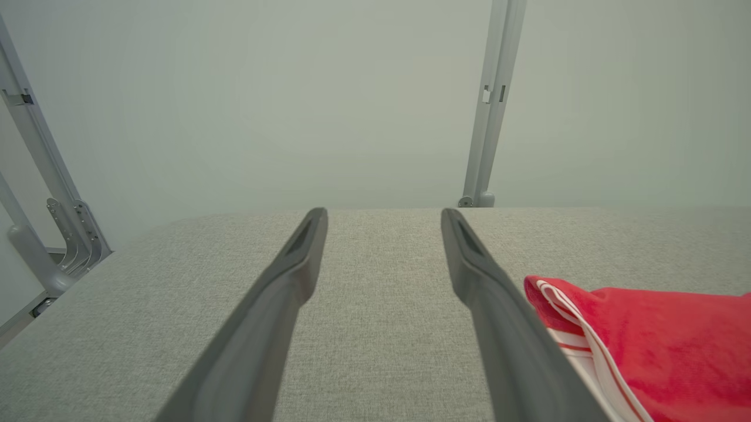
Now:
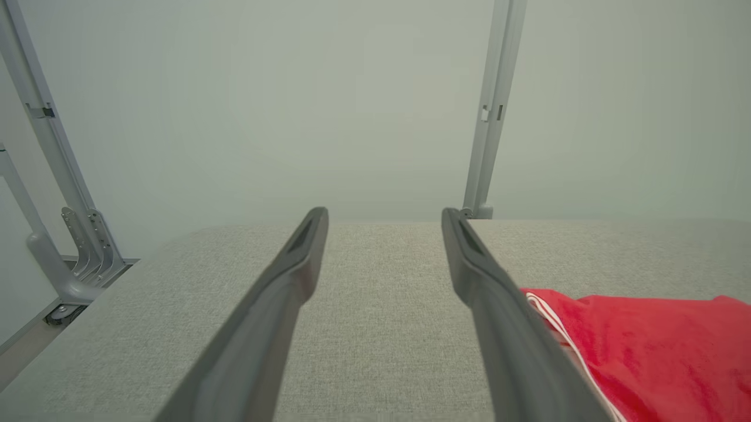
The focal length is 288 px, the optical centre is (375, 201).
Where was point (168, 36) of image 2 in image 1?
[146, 13]
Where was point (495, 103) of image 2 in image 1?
[497, 83]
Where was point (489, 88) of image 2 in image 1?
[491, 67]
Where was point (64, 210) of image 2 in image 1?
[50, 201]
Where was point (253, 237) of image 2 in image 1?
[232, 228]
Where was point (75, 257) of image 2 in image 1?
[63, 249]
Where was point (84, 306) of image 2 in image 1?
hidden
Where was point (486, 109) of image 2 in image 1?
[487, 89]
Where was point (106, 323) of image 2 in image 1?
[64, 322]
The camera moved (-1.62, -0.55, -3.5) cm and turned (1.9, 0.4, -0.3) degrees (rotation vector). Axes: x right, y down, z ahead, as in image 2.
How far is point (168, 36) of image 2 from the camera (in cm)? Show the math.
Same point in image 1: (146, 13)
Lens distortion: too large to triangulate
Depth by eye ≈ 56.6 cm
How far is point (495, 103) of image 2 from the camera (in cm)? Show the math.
Same point in image 1: (497, 83)
Lens distortion: small
With the camera's turn undone = (497, 83) rotated by (-1.9, -0.4, 0.3) degrees = (494, 95)
Parallax in y = 95 − 103 = -8 px, too small to triangulate
Depth by eye ≈ 65.7 cm
